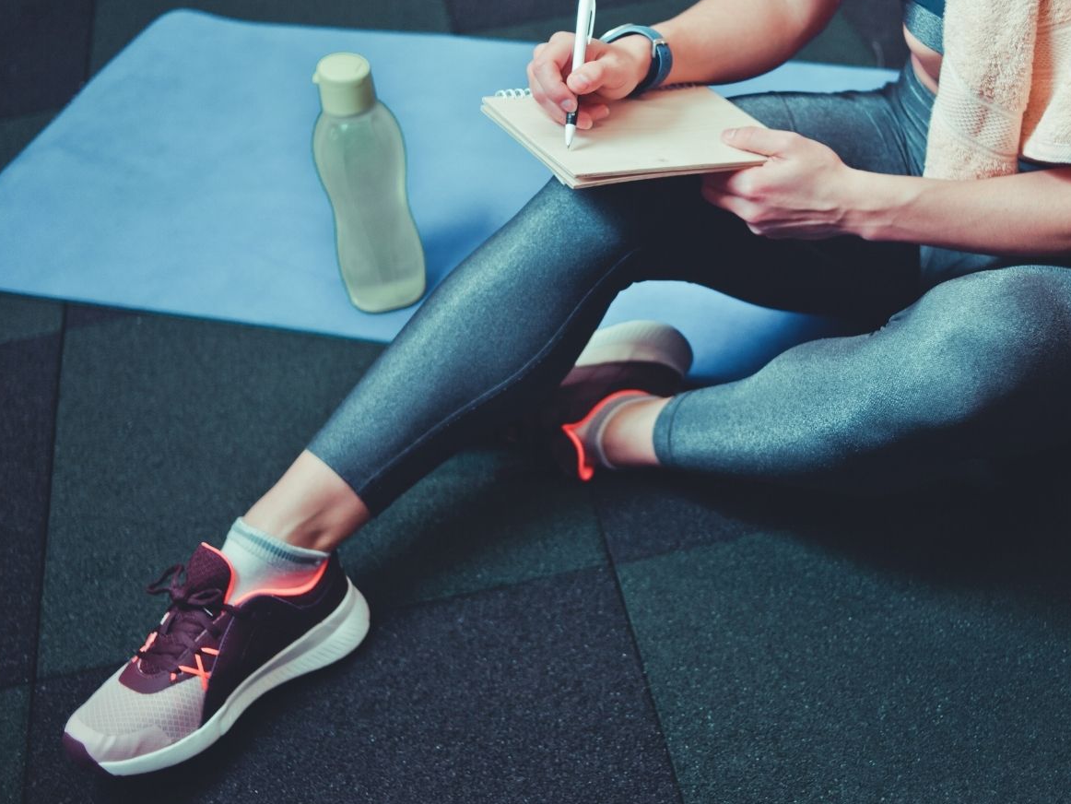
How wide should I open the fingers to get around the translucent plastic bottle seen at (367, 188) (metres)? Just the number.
0.07
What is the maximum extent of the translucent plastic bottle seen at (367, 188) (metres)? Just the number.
0.24
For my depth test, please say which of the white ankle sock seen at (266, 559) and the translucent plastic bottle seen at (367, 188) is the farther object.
translucent plastic bottle
